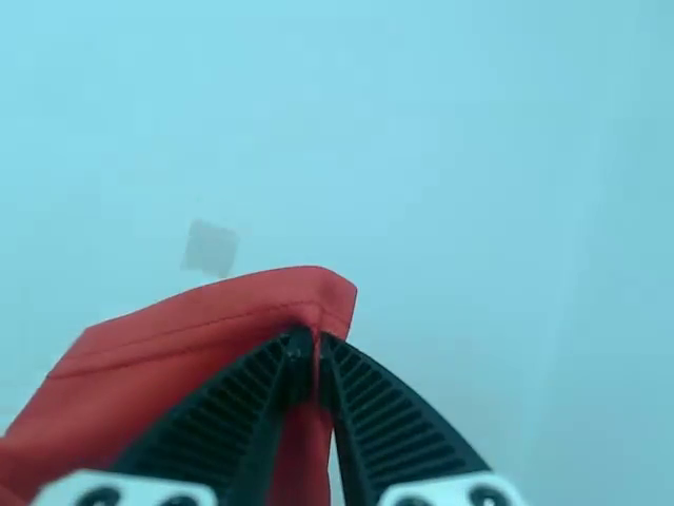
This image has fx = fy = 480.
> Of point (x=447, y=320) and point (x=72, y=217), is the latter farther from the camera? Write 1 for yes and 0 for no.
0
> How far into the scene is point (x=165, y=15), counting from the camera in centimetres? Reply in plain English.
Point (x=165, y=15) has a depth from the camera of 50.6 cm.
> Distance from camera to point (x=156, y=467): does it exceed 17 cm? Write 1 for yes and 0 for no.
0
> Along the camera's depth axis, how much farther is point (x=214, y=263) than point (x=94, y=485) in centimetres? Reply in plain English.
In this image, point (x=214, y=263) is behind point (x=94, y=485) by roughly 48.0 cm.
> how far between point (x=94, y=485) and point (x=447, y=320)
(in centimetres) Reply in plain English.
Taking depth into account, point (x=94, y=485) and point (x=447, y=320) are 58.7 cm apart.
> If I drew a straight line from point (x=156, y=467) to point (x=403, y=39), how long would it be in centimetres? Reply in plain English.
Point (x=156, y=467) and point (x=403, y=39) sit about 56.7 cm from each other.
